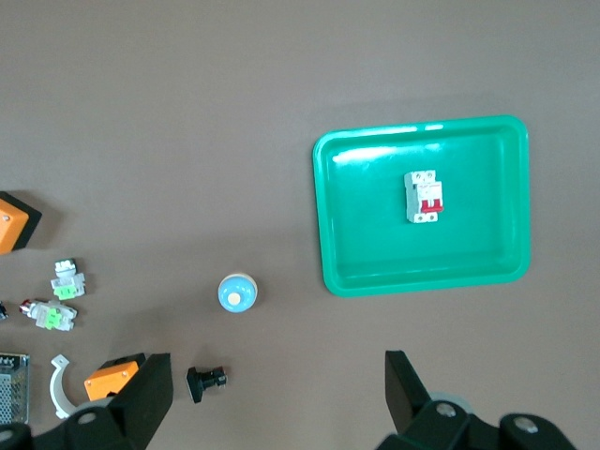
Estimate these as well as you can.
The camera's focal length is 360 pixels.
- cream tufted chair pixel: not in view
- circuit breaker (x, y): <424, 195>
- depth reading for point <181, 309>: 0.617 meters
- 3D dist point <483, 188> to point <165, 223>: 0.525 meters
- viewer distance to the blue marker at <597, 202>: not in view
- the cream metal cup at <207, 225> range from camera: no cream metal cup in view
